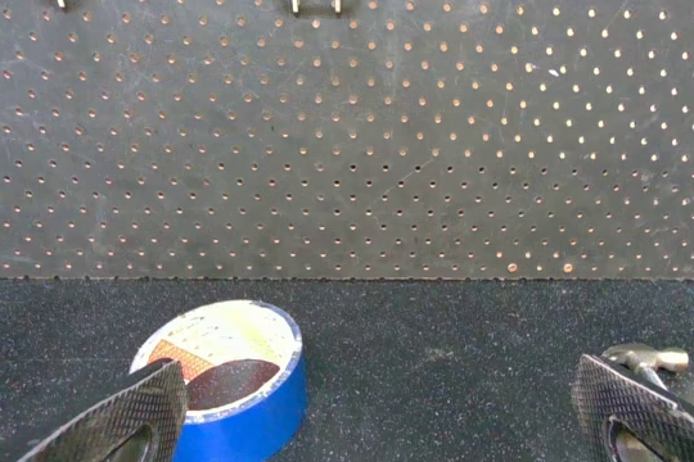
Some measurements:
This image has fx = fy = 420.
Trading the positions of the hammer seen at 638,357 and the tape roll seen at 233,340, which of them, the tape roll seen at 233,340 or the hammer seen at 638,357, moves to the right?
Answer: the tape roll
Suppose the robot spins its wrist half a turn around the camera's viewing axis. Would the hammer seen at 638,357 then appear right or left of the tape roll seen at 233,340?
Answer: left
